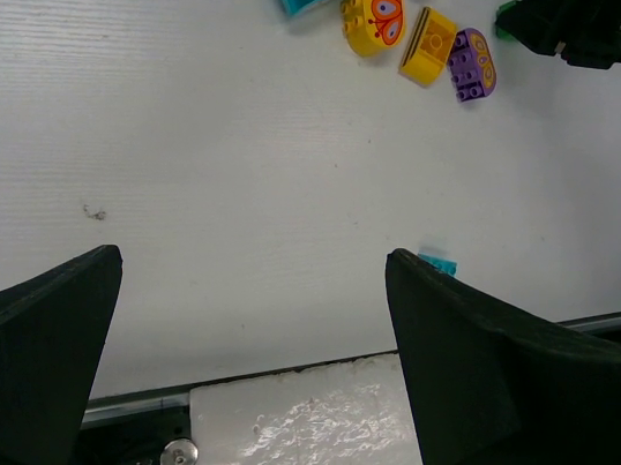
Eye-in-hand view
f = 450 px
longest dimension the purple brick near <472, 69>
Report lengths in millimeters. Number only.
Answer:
60
